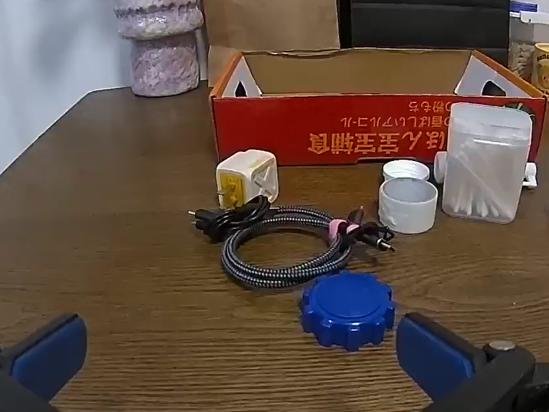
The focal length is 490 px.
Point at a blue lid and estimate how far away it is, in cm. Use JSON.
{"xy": [346, 308], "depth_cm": 25.8}
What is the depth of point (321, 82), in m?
0.647
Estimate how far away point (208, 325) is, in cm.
27.8
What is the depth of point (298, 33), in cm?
70.3
